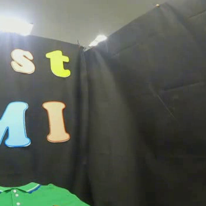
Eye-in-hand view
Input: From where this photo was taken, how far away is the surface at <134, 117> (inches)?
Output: 43.0 inches
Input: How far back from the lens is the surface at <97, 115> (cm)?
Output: 126.3 centimetres
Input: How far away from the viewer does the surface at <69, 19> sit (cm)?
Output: 273.3 centimetres
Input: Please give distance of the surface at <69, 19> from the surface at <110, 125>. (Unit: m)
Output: 2.284 metres
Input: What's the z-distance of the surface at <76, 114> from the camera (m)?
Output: 1.283 metres
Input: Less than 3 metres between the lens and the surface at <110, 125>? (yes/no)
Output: yes
